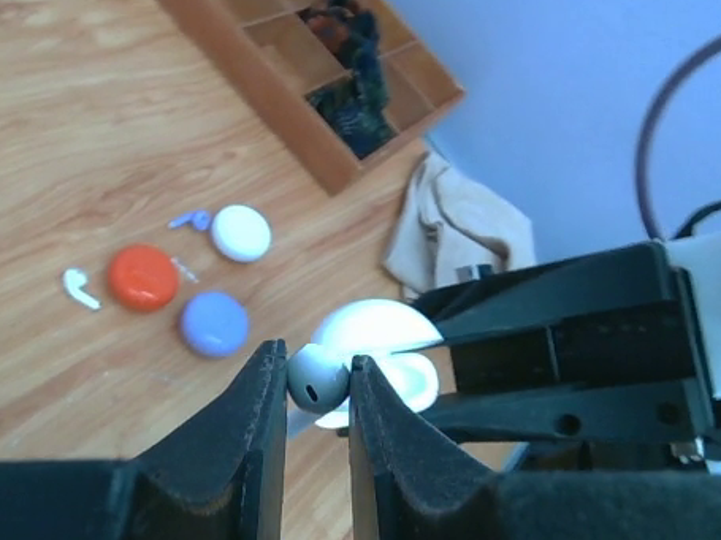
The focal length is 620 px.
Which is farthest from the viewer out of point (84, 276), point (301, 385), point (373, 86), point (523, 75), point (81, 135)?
point (523, 75)

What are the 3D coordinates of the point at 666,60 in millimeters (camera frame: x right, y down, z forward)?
(316, -217, 664)

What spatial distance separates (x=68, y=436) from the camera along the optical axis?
0.360 metres

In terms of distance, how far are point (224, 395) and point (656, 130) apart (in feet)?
2.308

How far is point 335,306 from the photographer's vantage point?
1.759 ft

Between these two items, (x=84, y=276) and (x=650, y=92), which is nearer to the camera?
(x=84, y=276)

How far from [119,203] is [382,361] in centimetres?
32.9

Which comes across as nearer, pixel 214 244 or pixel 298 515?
pixel 298 515

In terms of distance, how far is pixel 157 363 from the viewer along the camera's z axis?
41.6 centimetres

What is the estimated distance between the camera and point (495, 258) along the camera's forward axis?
615 mm

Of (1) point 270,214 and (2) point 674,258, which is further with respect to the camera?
(1) point 270,214

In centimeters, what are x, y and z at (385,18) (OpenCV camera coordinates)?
(2.9, -30.3, 75.5)

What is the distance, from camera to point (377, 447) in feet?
0.285

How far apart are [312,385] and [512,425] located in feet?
0.362

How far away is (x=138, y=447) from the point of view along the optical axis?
38.1cm

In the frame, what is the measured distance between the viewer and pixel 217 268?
0.484 m

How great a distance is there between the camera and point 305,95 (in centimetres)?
58.1

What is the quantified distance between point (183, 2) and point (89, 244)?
0.280m

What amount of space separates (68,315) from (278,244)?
0.191m

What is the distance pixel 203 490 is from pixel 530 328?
0.600 feet

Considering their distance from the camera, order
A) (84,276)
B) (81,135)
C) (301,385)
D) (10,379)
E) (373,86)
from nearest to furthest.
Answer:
1. (301,385)
2. (10,379)
3. (84,276)
4. (81,135)
5. (373,86)

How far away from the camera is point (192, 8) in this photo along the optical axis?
0.576 metres

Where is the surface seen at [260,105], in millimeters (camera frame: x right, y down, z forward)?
(-96, -157, 591)
